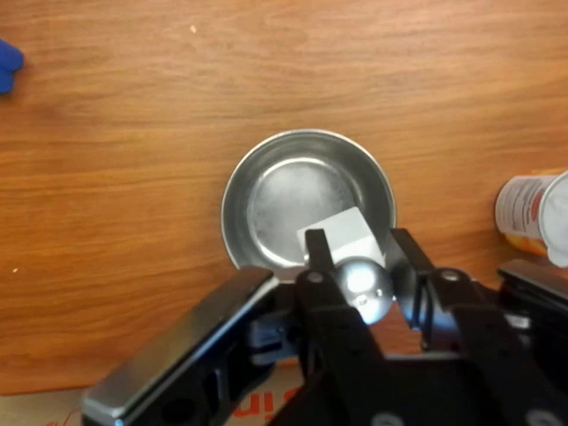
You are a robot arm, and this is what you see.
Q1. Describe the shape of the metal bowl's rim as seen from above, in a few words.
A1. Round, like a circle

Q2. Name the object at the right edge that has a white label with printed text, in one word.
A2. Can

Q3. Which is nearer to us in this shot, the spot at pixel <446, 377> or the spot at pixel <473, 39>?
A3. The spot at pixel <446, 377> is nearer.

Q4. Estimate the distance between the camera and the bowl near <290, 192>.
A4. That's 13.1in.

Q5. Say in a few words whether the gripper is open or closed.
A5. Closed around an object

